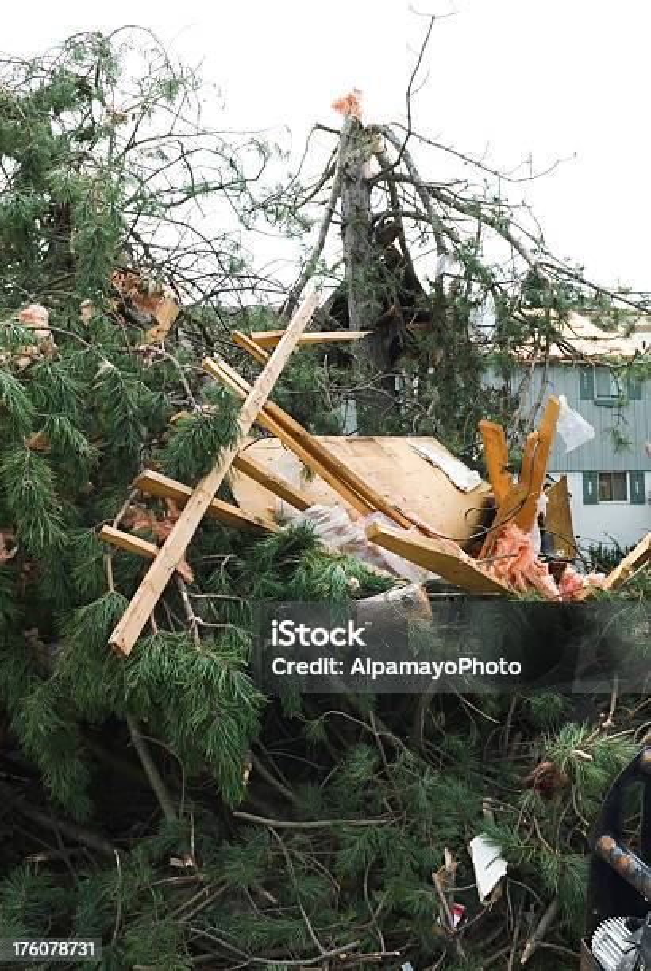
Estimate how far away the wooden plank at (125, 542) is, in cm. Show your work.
Endpoints: (99, 531), (157, 554)
Physical size: about 17.1 cm
Size in pixels = sqrt((157 - 99)^2 + (554 - 531)^2) = 62 px
Focal length: about 1050 px
Depth = focal length * physical size / size in pixels = 1050 * 17.1 / 62 = 289.6 cm
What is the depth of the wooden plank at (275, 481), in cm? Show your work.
Endpoints: (235, 457), (307, 508)
Physical size: about 31.5 cm
Size in pixels = sqrt((307 - 235)^2 + (508 - 457)^2) = 88 px
Depth = focal length * physical size / size in pixels = 1050 * 31.5 / 88 = 375.9 cm
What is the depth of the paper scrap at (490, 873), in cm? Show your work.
Endpoints: (474, 837), (488, 900)
Physical size: about 18.4 cm
Size in pixels = sqrt((488 - 474)^2 + (900 - 837)^2) = 65 px
Depth = focal length * physical size / size in pixels = 1050 * 18.4 / 65 = 297.2 cm
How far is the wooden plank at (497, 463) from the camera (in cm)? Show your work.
Endpoints: (486, 419), (502, 503)
Physical size: about 34.7 cm
Size in pixels = sqrt((502 - 486)^2 + (503 - 419)^2) = 86 px
Depth = focal length * physical size / size in pixels = 1050 * 34.7 / 86 = 423.7 cm
